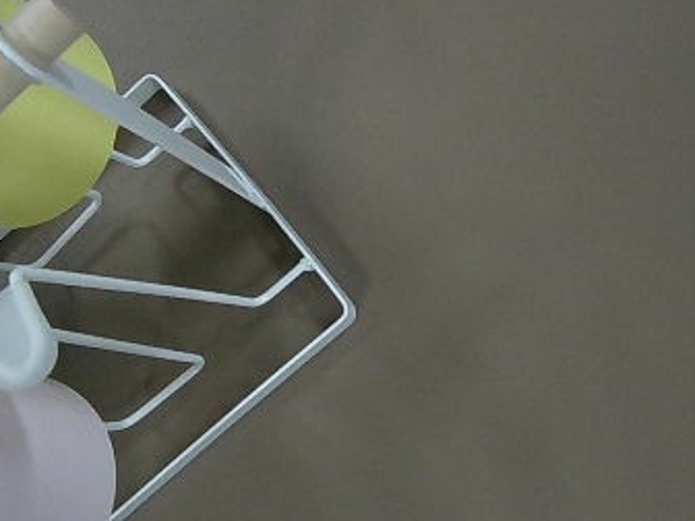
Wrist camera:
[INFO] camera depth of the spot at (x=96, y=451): 29.4 centimetres
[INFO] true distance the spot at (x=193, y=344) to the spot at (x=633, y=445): 17.2 centimetres
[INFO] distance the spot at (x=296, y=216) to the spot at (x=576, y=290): 11.2 centimetres
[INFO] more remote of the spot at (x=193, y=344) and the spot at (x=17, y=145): The spot at (x=193, y=344)
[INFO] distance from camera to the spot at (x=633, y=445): 34.3 centimetres
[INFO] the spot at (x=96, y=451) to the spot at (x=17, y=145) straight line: 9.5 centimetres
